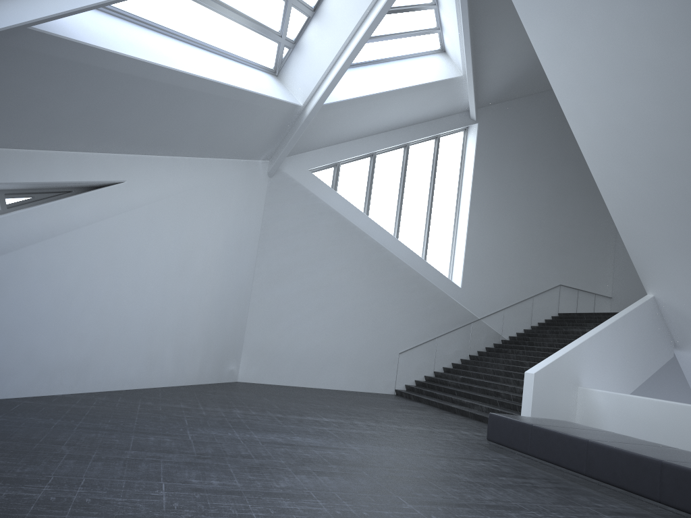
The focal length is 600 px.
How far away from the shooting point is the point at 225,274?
47.3 ft

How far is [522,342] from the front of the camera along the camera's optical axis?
65.5 feet

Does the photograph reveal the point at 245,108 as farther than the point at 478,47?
No

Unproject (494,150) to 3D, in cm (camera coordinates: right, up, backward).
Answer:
(536, 391, -2145)

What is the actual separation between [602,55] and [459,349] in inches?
442

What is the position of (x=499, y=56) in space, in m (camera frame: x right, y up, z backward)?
(4.72, 6.21, -18.33)

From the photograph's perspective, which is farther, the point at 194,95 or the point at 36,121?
the point at 194,95

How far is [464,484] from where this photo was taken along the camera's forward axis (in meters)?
6.59

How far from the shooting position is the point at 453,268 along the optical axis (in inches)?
816

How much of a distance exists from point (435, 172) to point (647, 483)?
15006 mm

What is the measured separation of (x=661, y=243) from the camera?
46.2ft

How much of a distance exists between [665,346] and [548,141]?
31.5 ft

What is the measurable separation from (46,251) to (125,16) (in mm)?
3845

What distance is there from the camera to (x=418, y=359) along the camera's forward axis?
62.6ft

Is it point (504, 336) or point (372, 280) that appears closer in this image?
point (372, 280)

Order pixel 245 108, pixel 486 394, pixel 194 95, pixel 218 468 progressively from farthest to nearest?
pixel 486 394, pixel 245 108, pixel 194 95, pixel 218 468

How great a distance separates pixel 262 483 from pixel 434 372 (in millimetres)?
14397

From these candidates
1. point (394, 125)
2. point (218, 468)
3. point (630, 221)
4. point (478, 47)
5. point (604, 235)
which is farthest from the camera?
point (604, 235)

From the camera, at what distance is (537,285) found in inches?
882

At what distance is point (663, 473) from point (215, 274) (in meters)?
10.1

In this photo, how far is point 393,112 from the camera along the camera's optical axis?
17887 millimetres

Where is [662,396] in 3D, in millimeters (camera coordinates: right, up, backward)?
(11478, -4975, -21681)

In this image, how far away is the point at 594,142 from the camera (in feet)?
43.9
